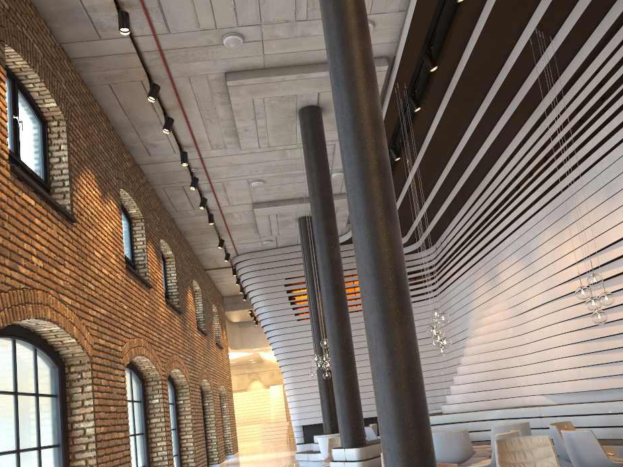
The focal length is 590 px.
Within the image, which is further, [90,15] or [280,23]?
[280,23]

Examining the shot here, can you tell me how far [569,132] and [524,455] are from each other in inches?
189

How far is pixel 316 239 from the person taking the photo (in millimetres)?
9116

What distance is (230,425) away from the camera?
20.5 m

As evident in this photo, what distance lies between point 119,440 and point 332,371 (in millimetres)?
3104

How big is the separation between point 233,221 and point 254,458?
8.31 metres

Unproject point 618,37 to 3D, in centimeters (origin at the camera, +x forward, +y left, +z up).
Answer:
(723, -358, 226)

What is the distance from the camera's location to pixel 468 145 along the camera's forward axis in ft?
35.6

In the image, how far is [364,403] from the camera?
16350mm

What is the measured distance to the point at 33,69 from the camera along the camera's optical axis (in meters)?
6.70

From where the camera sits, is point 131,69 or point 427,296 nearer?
point 131,69

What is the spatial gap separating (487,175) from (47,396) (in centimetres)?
882

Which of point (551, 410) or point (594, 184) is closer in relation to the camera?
point (594, 184)

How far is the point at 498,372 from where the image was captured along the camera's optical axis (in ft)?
35.5

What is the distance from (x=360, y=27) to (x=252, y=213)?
32.0 feet

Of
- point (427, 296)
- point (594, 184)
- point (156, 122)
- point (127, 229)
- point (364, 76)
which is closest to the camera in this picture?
point (364, 76)

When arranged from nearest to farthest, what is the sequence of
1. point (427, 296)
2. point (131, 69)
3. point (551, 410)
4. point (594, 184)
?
point (594, 184)
point (131, 69)
point (551, 410)
point (427, 296)

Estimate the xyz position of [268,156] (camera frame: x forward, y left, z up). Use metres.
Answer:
(11.58, 0.83, 1.45)

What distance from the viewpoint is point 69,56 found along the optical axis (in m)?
7.96

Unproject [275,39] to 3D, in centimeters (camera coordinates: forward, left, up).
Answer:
(818, 47, 254)

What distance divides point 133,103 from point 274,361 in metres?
29.8

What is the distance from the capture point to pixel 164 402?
10.6 meters

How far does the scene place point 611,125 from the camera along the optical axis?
7328mm
